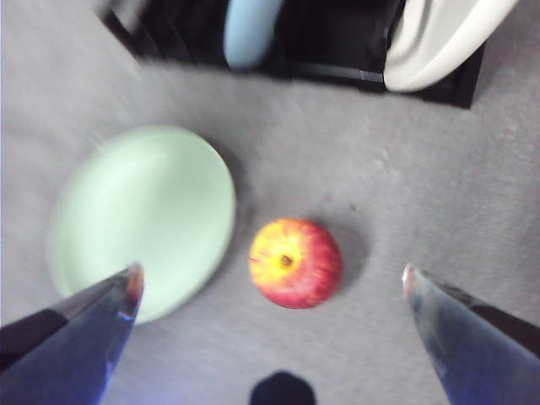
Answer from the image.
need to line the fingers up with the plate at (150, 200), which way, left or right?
left
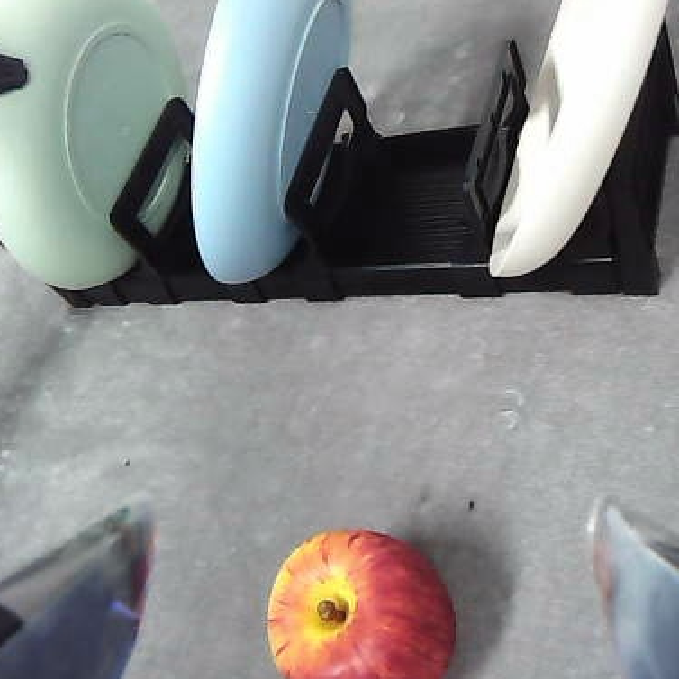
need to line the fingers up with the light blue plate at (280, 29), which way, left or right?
left
